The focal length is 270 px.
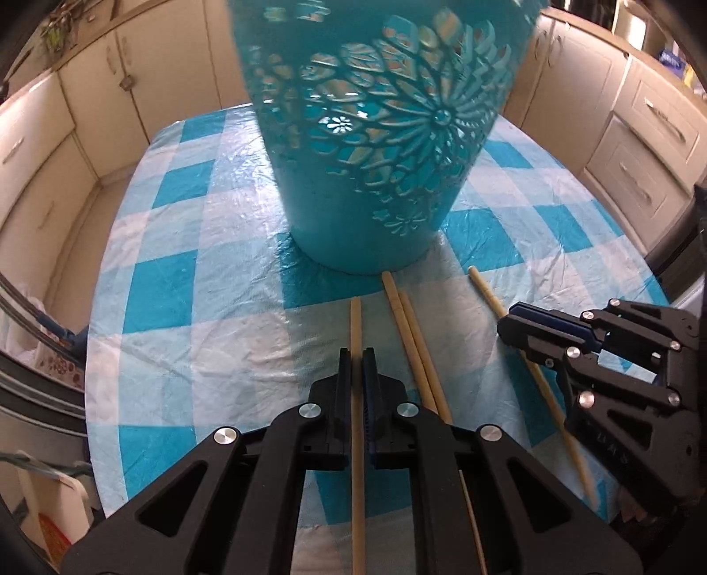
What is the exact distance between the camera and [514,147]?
25.7 centimetres

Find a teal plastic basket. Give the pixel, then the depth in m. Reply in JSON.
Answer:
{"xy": [376, 176], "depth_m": 0.094}

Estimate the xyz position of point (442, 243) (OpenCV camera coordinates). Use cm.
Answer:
(6.0, -2.9, 17.3)

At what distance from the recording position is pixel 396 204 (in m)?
0.108

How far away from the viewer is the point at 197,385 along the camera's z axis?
11.7 cm

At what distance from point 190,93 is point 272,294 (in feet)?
3.634

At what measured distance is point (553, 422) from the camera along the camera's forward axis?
0.109 m

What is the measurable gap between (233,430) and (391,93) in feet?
0.359

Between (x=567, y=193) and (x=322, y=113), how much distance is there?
293 mm

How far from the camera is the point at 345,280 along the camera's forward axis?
0.508 ft

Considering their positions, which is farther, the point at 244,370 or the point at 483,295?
the point at 483,295

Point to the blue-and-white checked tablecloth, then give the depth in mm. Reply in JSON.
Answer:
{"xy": [199, 309], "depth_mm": 139}

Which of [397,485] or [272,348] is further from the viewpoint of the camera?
[272,348]

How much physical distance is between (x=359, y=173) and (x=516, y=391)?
0.441ft

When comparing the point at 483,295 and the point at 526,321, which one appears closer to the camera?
the point at 526,321

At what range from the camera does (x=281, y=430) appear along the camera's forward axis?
7.0cm

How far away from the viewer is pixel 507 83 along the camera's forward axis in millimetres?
66

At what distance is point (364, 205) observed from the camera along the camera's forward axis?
0.354 feet

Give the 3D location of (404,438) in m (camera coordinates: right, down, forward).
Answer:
(0.016, 0.045, 0.071)
